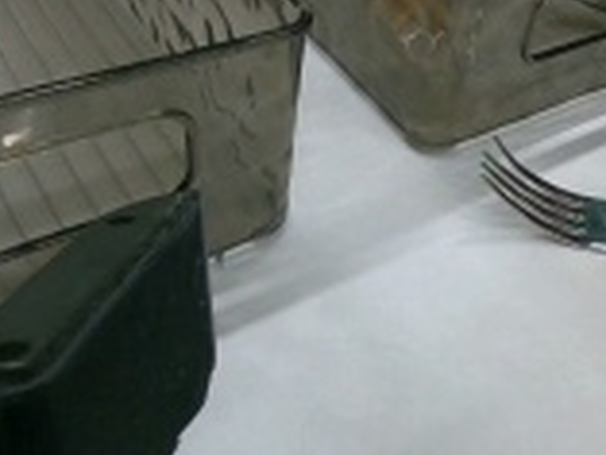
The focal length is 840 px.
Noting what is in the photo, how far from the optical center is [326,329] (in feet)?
0.78

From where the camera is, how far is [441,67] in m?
0.26

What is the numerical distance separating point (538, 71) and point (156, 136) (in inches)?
5.19

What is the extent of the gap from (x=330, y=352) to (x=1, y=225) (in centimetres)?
10.1

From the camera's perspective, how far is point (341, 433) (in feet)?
0.71

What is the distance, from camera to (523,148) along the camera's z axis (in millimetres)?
295

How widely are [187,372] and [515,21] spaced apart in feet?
0.65

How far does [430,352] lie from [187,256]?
0.15m

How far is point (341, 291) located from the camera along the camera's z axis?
24.7 cm

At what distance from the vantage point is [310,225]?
263mm

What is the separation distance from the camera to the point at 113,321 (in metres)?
0.08

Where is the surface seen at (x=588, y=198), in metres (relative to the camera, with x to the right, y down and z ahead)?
(0.098, -0.010, 0.277)

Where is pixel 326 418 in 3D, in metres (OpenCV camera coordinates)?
(0.007, 0.049, 0.219)

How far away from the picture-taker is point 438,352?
0.767 feet

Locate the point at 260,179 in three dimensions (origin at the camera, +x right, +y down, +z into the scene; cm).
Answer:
(-1.1, -1.4, 23.8)

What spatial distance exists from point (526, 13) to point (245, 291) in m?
0.12

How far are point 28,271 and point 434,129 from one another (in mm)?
135

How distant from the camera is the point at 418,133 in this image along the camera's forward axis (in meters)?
0.29
